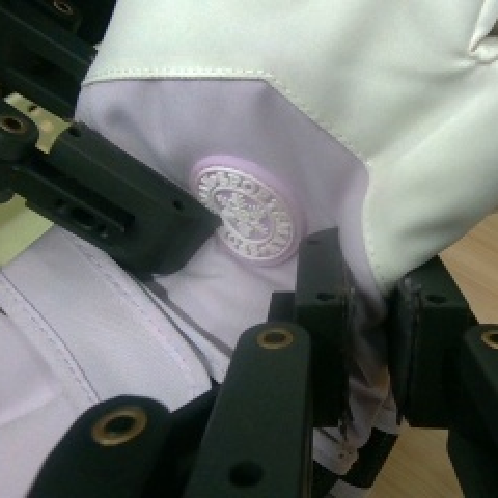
the glove at pixel column 357, row 117 observed depth ... 3 in
distance the glove at pixel column 357, row 117 to the round embossed lilac badge at pixel column 235, row 189 ... 1 in
the round embossed lilac badge measured length ... 1 in
